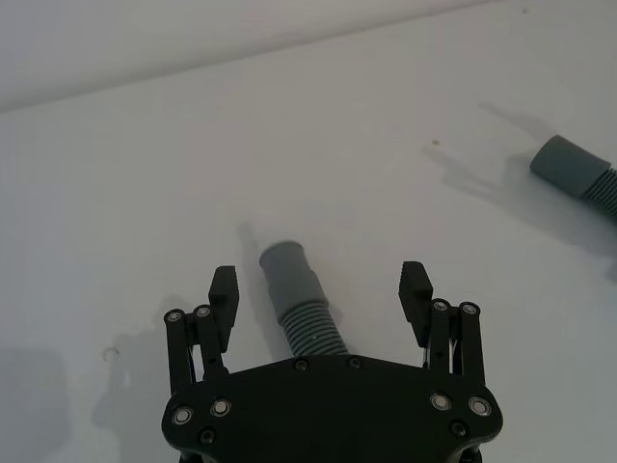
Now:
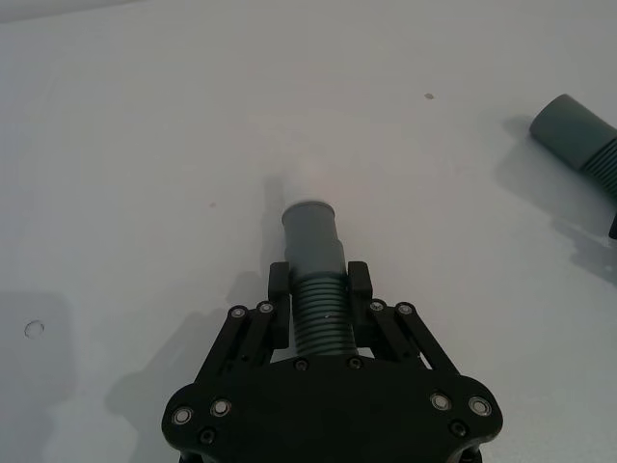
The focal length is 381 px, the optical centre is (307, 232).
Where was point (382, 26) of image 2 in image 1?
[393, 83]
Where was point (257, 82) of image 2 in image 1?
[291, 138]
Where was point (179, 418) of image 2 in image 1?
on the gripper
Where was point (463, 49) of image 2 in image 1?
[466, 98]
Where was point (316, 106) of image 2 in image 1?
[343, 156]
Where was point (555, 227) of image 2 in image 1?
[562, 250]
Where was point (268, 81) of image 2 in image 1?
[300, 136]
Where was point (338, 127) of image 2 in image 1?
[363, 173]
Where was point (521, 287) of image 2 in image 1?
[535, 305]
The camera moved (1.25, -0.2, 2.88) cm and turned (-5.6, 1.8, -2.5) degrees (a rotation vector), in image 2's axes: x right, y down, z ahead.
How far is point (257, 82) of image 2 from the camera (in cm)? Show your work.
Match in image 1: (291, 138)
Lens distortion: small
With the camera's turn undone = (291, 138) rotated by (5.6, -1.8, 2.5) degrees = (283, 96)
Parallax in x = 283 − 257 = 26 px
Pixels from centre = 283 − 307 = -24 px
Depth = (focal length × move right − pixels from centre × move ahead) ÷ parallax = (381 × 1.25 − (-24) × 2.88) ÷ 26 = (476.25 − (-69.12)) ÷ 26 = 545.37 ÷ 26 = 21.0 cm
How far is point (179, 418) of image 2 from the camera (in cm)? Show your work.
Match in image 1: it moves with the camera, so can't triangulate
Estimated depth ≈ 9.0 cm
